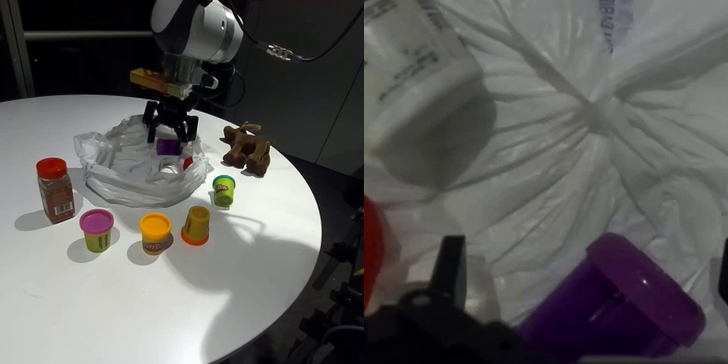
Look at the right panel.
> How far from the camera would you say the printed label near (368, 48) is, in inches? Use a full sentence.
The camera sees the printed label near (368, 48) at a depth of 5.0 in.
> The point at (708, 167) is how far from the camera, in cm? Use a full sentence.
The range from the camera to the point at (708, 167) is 17.8 cm.
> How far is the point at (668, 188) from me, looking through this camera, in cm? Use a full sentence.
The camera sees the point at (668, 188) at a depth of 18.0 cm.
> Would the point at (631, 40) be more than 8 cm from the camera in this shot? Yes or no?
yes
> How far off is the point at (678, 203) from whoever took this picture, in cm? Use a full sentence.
Along the camera's viewing axis, the point at (678, 203) is 18.0 cm out.
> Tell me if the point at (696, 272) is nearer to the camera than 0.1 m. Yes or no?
no
